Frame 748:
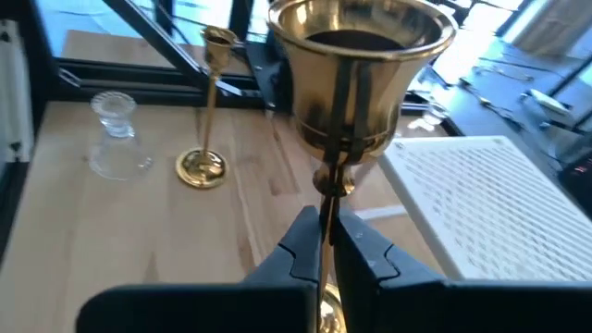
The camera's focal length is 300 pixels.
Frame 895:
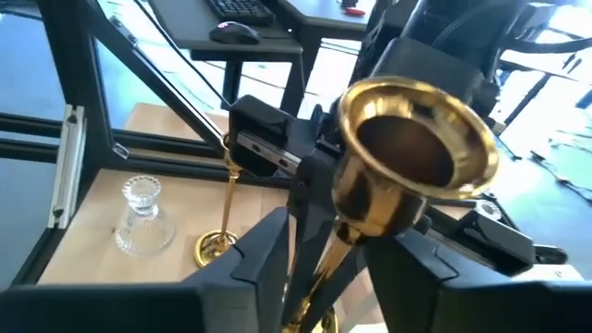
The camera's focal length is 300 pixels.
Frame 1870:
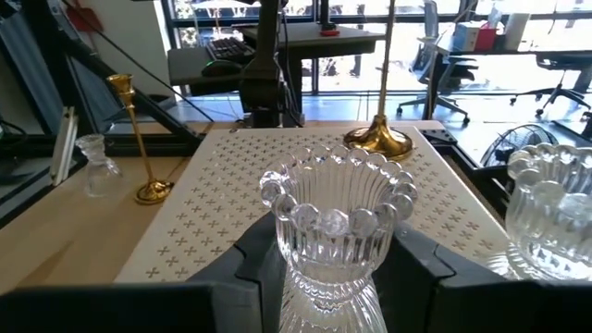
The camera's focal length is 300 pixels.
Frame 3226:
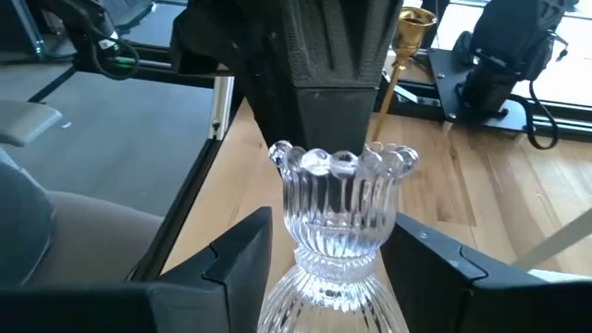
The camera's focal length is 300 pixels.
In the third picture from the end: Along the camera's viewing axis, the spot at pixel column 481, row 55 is 161 millimetres out.
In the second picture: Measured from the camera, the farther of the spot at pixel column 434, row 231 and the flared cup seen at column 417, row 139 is the spot at pixel column 434, row 231.
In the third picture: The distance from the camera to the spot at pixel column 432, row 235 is 182 millimetres.
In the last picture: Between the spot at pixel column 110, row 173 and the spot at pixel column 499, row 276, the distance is 1595 millimetres.
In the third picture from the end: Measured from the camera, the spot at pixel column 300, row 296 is 135 millimetres away.
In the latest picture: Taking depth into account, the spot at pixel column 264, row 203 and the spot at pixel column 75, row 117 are 1761 millimetres apart.
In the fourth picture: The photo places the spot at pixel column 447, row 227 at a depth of 331 millimetres.
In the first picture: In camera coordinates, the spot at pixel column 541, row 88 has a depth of 3601 millimetres.
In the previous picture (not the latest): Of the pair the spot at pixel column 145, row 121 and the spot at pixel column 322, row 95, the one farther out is the spot at pixel column 322, row 95.
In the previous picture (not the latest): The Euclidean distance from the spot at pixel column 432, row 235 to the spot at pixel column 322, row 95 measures 3595 millimetres.
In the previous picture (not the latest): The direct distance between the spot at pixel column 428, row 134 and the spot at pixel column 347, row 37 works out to 592 millimetres.
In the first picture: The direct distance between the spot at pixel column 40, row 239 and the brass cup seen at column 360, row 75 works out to 366 millimetres.
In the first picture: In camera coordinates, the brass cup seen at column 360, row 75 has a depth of 69 millimetres.
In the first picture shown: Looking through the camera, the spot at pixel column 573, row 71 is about 3144 millimetres away.
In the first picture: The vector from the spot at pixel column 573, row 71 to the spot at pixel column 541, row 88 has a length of 461 millimetres.
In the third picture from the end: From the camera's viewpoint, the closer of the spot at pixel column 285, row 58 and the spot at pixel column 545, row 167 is the spot at pixel column 285, row 58.
